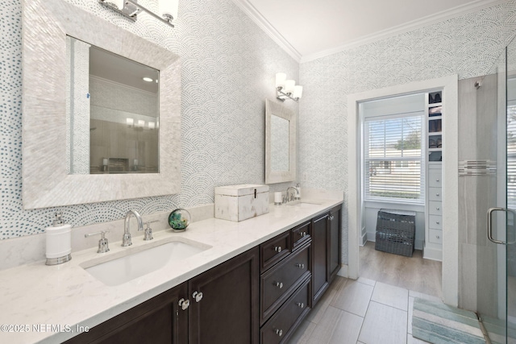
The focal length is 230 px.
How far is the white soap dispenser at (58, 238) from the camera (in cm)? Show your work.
Edge pixels: (58, 212), (58, 264)
Actual size ≈ 21.6 cm
Apparent size = 264 - 212 = 52 px
Depth = focal length × actual size / apparent size = 230 × 21.6 / 52 = 95.5 cm
